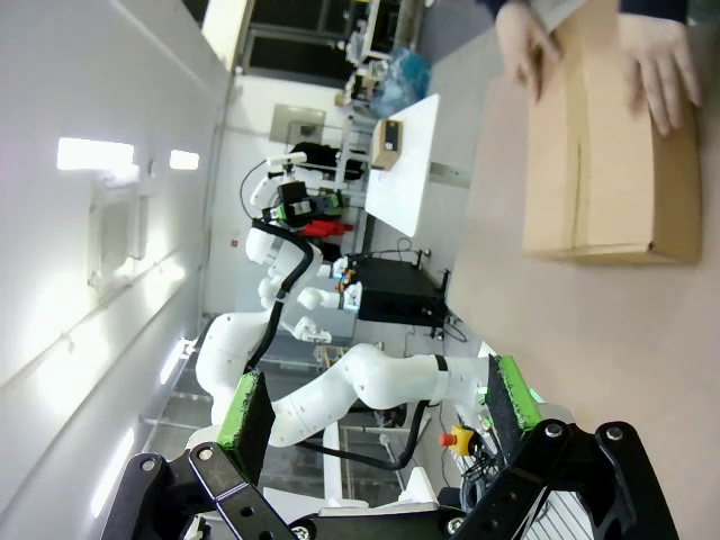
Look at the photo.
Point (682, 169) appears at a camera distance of 323mm.
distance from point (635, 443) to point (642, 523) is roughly 25mm
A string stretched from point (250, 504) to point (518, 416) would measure 76mm.
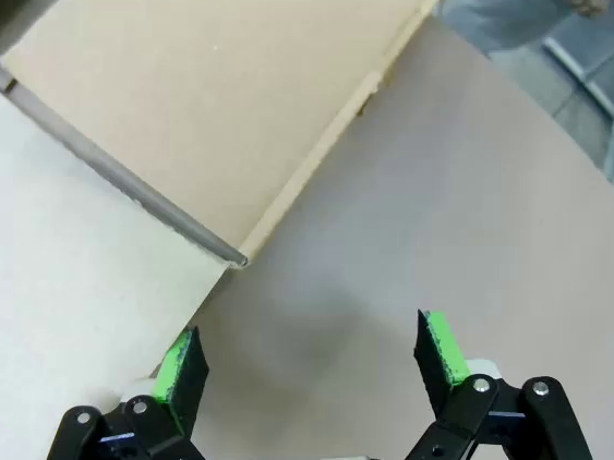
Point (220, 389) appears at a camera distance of 234mm.
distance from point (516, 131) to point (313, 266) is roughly 186mm
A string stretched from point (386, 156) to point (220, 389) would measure 187mm.
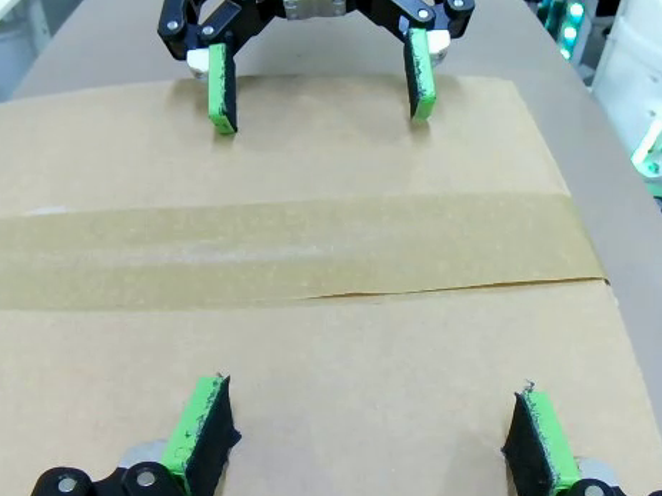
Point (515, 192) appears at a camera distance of 197mm.
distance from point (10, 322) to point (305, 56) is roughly 372mm
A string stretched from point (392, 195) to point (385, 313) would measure 52mm.
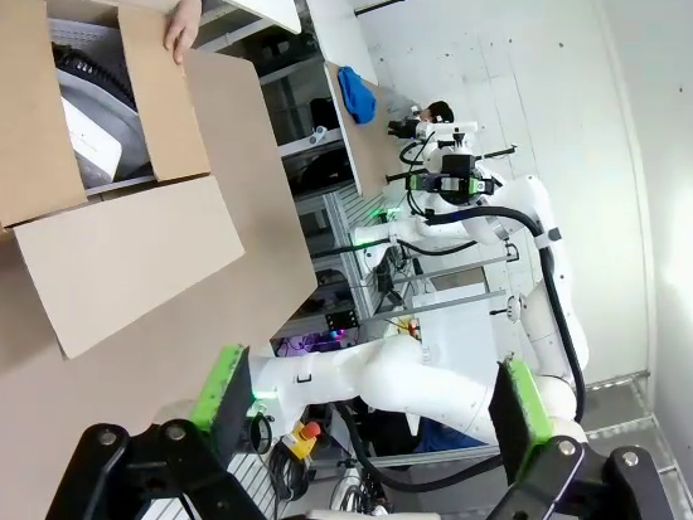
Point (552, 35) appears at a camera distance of 4042mm.
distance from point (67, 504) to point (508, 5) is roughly 5091mm
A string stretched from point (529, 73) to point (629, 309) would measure 2979mm.
